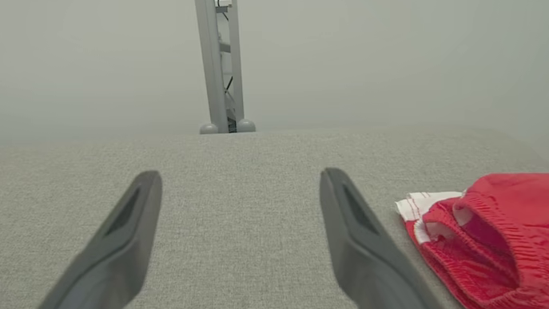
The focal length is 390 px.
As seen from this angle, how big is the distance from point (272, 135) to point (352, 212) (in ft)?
1.374

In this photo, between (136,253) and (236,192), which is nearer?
(136,253)

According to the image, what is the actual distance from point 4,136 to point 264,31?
584 millimetres

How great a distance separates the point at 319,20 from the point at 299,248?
20.49 inches

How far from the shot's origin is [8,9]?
657mm

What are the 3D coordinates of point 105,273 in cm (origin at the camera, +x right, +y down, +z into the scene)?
(-3.1, 2.2, 7.1)

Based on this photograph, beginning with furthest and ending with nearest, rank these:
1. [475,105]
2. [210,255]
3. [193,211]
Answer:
[475,105], [193,211], [210,255]

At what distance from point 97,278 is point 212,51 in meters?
0.714

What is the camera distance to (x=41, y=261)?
0.305 meters

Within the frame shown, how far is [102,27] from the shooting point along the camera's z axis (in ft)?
2.271

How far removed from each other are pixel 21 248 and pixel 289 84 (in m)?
0.576

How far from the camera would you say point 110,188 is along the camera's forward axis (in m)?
0.396

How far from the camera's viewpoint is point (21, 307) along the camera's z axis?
10.59 inches

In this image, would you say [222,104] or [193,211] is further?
[222,104]

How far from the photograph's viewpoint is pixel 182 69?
2.462 ft

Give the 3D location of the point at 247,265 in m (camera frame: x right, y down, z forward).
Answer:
(-0.021, 0.086, 0.303)

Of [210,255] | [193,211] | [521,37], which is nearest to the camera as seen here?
[210,255]

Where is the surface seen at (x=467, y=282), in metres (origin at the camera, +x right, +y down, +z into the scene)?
(0.130, 0.087, 0.280)

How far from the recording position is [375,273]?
78mm

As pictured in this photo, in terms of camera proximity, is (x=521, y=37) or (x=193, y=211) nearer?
(x=193, y=211)

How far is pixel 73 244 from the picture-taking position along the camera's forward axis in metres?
0.322

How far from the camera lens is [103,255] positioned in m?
0.073

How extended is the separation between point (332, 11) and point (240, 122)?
282mm
